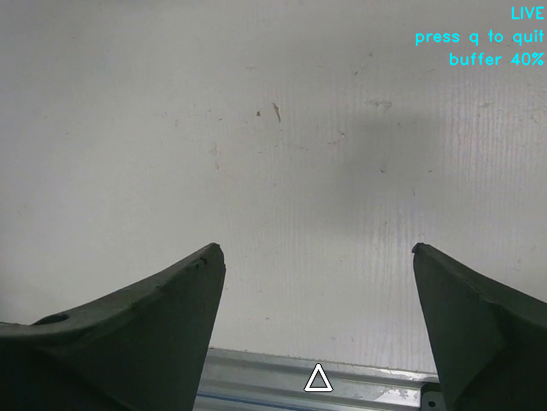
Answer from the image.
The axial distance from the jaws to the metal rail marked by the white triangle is 1.7cm.
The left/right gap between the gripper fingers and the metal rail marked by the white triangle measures 0.3cm left.
